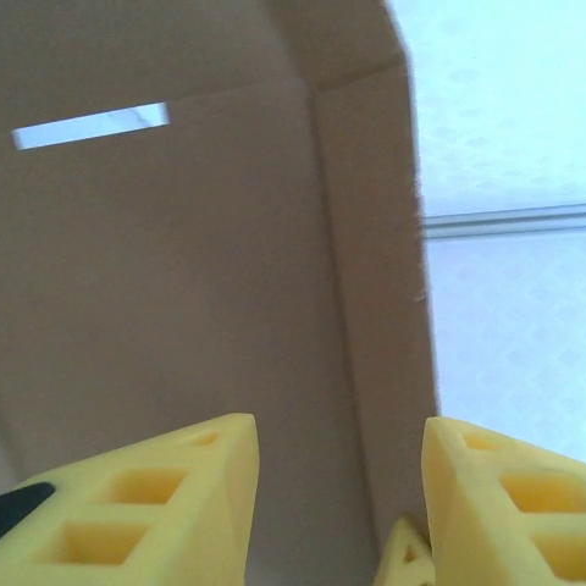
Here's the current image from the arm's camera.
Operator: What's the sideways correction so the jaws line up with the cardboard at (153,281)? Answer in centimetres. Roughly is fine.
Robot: 7 cm left
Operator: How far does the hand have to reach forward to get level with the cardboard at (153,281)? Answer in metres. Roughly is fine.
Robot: 0.09 m
